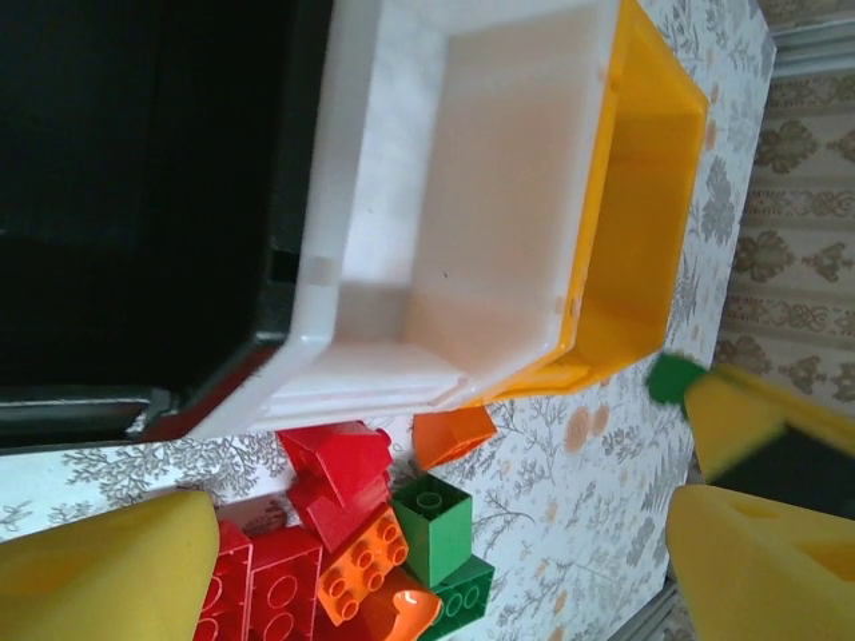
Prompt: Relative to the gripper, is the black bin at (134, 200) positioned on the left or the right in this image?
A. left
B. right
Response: A. left

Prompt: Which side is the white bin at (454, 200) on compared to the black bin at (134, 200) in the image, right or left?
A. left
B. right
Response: B. right

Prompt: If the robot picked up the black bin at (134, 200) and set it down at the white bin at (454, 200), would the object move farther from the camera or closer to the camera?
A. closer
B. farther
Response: B. farther

